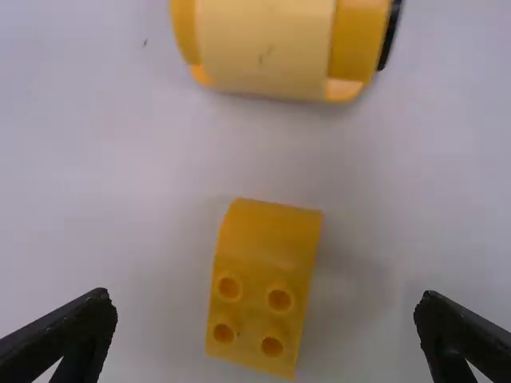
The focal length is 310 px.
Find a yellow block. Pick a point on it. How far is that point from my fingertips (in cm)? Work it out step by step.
Where the fingertips would meet: at (263, 307), depth ≈ 9.5 cm
Yellow block: at (263, 266), depth ≈ 9.4 cm
Ahead = object depth - fingertip depth = 9.4 - 9.5 = -0.1 cm
Right of the fingertips ≈ 0.0 cm
Down from the fingertips ≈ -1.3 cm
Distance = sqrt(ahead^2 + right^2 + down^2) = sqrt((-0.1)^2 + 0.0^2 + (-1.3)^2) = 1.3 cm
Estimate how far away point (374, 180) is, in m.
0.104
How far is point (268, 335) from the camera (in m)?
0.098
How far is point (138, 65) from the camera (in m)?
0.117
